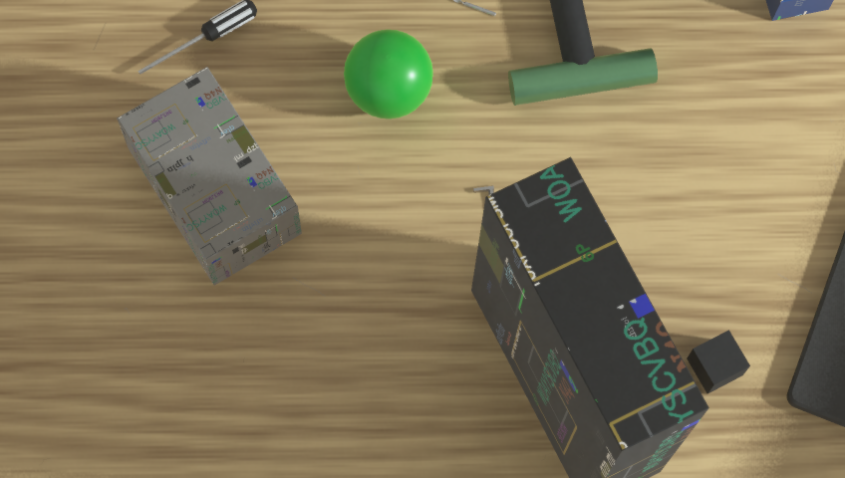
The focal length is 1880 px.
how far the hammer at pixel (580, 64) from the cube at pixel (717, 361)
0.25 meters.
Would the ball at pixel (388, 74) be more than 3 meters from the camera in this shot?
No.
distance from camera to the box at pixel (581, 330)?
1.16 meters.
How far away from the viewer does the hammer at pixel (580, 64) sit?
1.42 meters.
Tell me the distance between the camera and the cube at pixel (717, 361).
1.35 meters.
